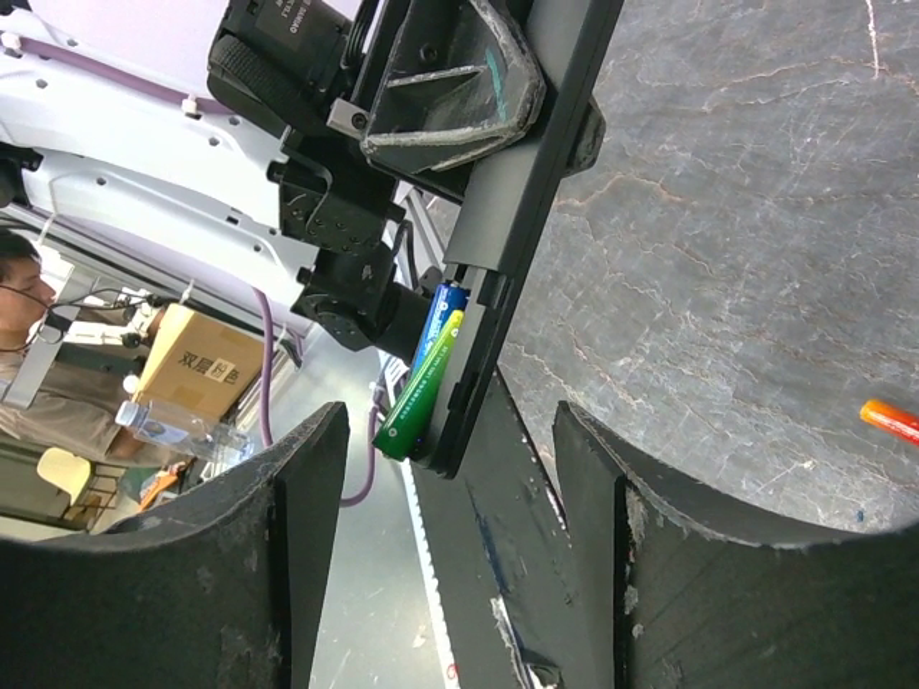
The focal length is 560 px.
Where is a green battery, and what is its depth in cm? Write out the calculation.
Location: (399, 431)
Edge pixels: (386, 455), (455, 339)
Size in the image = √((455 - 386)² + (455 - 339)²) = 135 px
True size ≈ 3.5 cm
Distance from the camera = focal length × true size / size in the image = 560 × 3.5 / 135 = 14.5 cm
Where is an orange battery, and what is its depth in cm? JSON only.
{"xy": [898, 422], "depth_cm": 22.2}
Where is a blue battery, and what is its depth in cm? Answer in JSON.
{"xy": [451, 297], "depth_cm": 15.7}
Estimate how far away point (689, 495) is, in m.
0.086
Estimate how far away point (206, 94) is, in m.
0.320
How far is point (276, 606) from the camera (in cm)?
8.7
